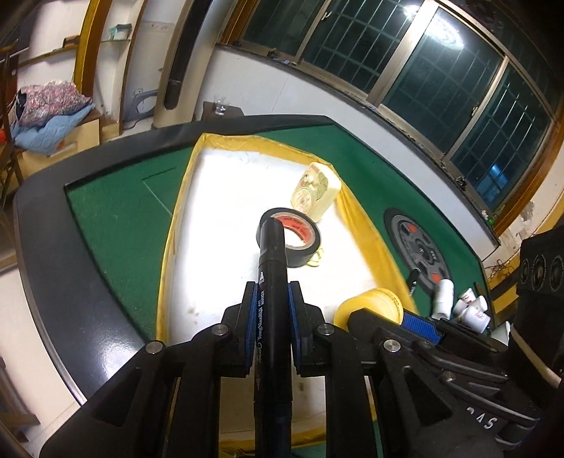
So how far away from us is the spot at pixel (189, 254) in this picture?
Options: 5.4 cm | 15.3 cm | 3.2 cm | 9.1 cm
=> 15.3 cm
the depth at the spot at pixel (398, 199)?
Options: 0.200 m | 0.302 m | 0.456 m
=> 0.456 m
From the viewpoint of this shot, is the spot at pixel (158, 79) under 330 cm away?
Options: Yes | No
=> Yes
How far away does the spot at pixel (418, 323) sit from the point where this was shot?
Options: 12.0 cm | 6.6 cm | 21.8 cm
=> 12.0 cm
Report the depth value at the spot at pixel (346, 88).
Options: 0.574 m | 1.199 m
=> 1.199 m
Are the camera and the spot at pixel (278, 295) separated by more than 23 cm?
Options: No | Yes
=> No
